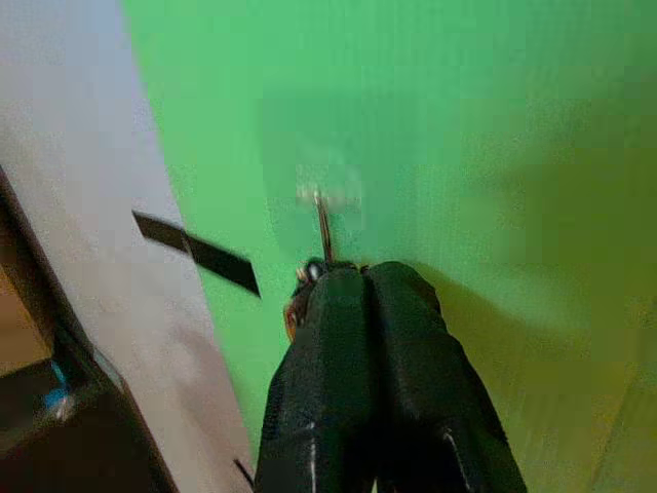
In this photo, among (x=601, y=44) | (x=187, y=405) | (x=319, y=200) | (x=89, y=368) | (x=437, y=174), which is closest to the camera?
(x=601, y=44)

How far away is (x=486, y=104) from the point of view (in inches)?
2.93

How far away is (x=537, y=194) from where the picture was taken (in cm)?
7.5

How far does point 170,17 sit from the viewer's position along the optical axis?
0.123m

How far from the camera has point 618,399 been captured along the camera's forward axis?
3.24 inches

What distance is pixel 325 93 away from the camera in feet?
0.320

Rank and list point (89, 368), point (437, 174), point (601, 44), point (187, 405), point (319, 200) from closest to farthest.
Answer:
point (601, 44) → point (437, 174) → point (319, 200) → point (187, 405) → point (89, 368)

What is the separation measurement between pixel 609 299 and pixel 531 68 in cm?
4.3

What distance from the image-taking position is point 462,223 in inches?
3.46

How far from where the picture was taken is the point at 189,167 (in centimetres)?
15.7

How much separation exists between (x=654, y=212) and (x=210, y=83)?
112mm

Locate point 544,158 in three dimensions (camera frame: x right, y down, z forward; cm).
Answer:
(3.8, -1.4, 7.2)

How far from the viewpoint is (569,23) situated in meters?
0.062

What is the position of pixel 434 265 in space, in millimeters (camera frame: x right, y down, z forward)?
(25, 6, 98)

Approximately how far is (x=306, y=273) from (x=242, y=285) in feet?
0.169

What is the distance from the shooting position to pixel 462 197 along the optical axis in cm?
8.5

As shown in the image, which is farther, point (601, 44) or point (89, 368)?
point (89, 368)

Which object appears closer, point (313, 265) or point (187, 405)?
point (313, 265)

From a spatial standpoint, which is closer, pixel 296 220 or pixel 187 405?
pixel 296 220

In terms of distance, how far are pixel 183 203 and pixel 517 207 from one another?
137mm

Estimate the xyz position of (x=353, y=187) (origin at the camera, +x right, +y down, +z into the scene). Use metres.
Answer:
(0.006, -0.014, 0.104)

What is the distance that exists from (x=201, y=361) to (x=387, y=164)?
208 mm

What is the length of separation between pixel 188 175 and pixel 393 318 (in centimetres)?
11.3
